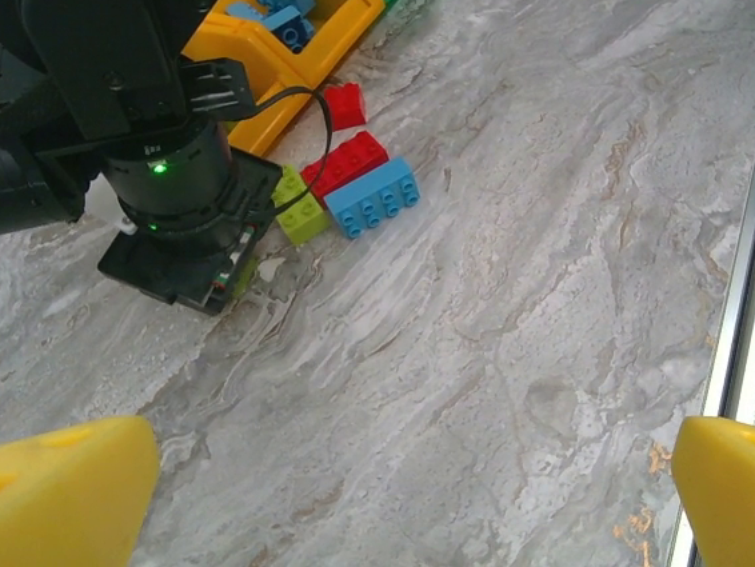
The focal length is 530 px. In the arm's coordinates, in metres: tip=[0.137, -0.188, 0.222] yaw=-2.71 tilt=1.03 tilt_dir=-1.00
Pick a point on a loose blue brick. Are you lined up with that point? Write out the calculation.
Loose blue brick: pixel (372, 196)
Where the gripper would land if lowered straight down: (506, 537)
Offset right in the picture ≈ -0.070 m
Offset up in the picture ≈ 0.209 m
Picture right, in the arm's axes = (cos(yaw), sin(yaw)) = (cos(-2.71), sin(-2.71)) = (-0.908, -0.418)
Picture up, in the arm's axes = (-sin(yaw), cos(yaw)) = (0.418, -0.908)
Move = offset right × picture right + offset up × picture up = -0.070 × (-0.908, -0.418) + 0.209 × (0.418, -0.908) = (0.151, -0.161) m
Goal = tip + move = (0.137, -0.188) + (0.151, -0.161) = (0.288, -0.349) m
Distance to move = √(0.151² + (-0.161)²) = 0.221 m
Lined up (within 0.02 m)? 0.221 ≥ 0.02, so no
